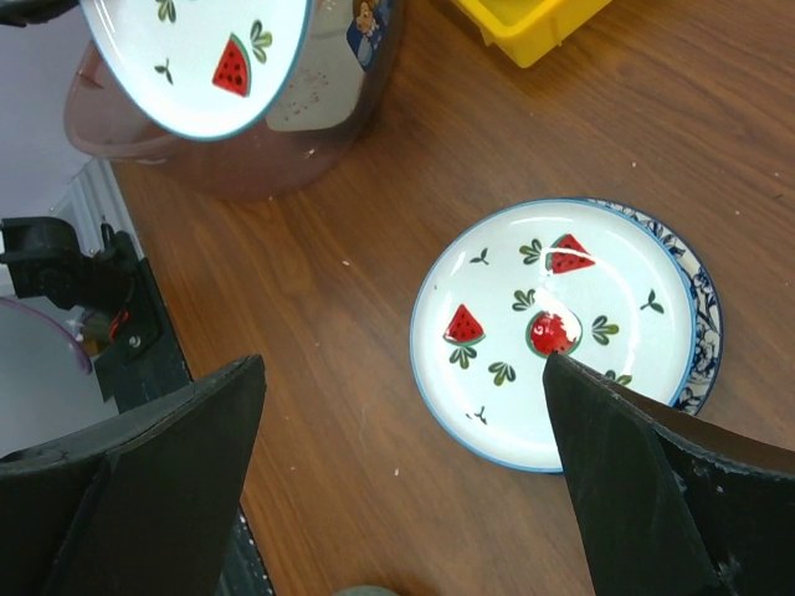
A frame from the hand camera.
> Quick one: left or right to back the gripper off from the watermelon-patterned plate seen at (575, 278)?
Left
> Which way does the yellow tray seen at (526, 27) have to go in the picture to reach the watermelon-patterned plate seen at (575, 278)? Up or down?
Down
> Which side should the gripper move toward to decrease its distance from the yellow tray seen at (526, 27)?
Right
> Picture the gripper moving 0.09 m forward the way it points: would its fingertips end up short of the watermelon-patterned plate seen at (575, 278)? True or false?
True
